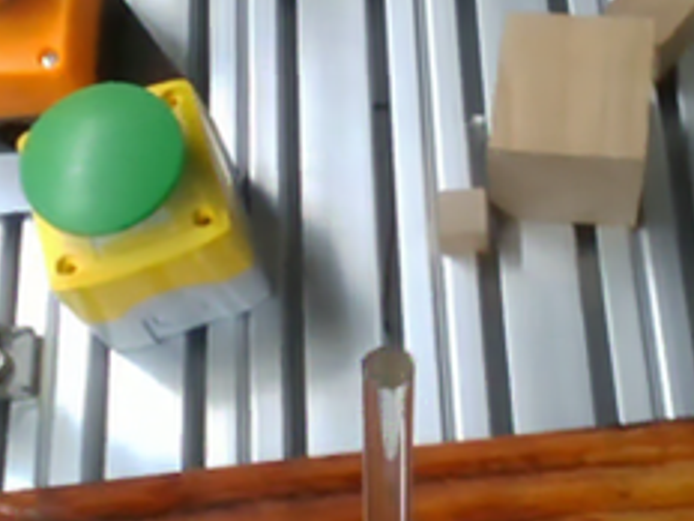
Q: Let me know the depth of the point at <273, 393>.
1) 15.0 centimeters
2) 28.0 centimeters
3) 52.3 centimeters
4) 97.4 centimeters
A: 3) 52.3 centimeters
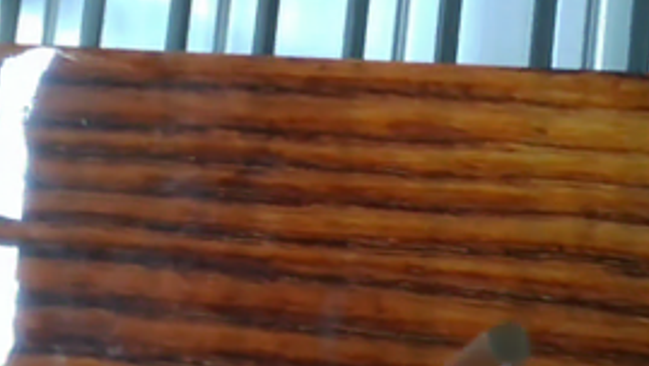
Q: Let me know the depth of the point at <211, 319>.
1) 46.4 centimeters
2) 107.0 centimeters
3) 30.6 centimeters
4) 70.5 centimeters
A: 1) 46.4 centimeters
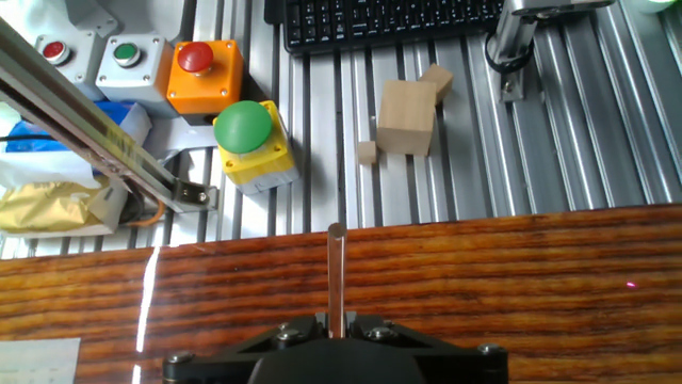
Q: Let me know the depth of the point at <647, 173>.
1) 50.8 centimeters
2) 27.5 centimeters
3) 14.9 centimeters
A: 1) 50.8 centimeters
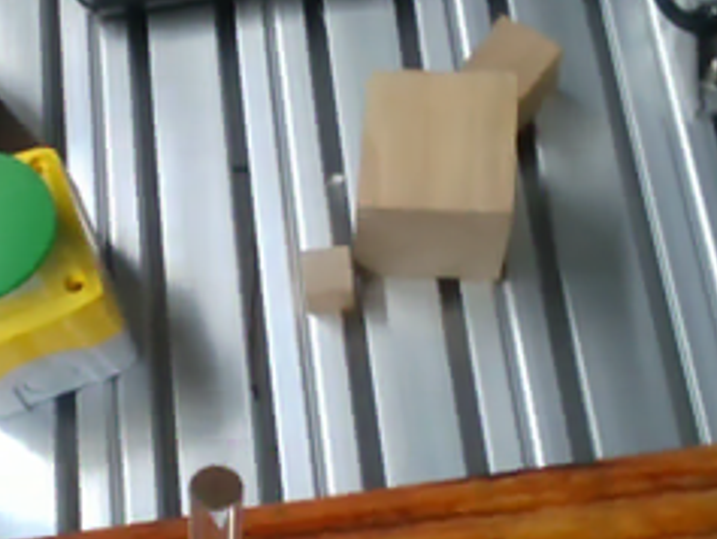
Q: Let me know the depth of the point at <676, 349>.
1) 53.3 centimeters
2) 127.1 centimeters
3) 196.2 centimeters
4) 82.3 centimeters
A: 1) 53.3 centimeters
